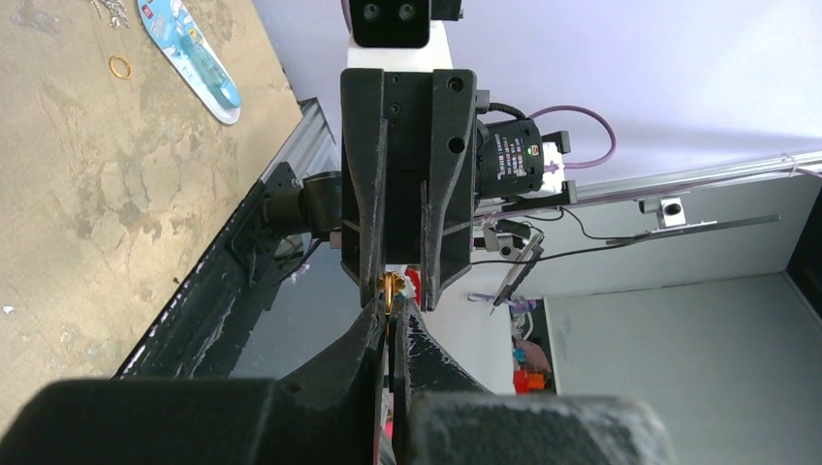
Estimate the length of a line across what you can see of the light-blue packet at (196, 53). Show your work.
Actual span ≈ 4.9 cm
Edge pixels: (175, 68), (209, 46)
Span in pixels = √((209 − 175)² + (68 − 46)²) = 40 px
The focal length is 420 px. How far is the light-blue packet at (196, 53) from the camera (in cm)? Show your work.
Depth = focal length × actual span / span in pixels = 420 × 4.9 / 40 = 51.5 cm
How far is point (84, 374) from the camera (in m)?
0.33
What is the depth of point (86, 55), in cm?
36.5
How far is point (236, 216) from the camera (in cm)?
53.0
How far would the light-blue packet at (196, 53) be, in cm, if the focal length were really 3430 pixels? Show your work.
Depth = focal length × actual span / span in pixels = 3430 × 4.9 / 40 = 420.2 cm
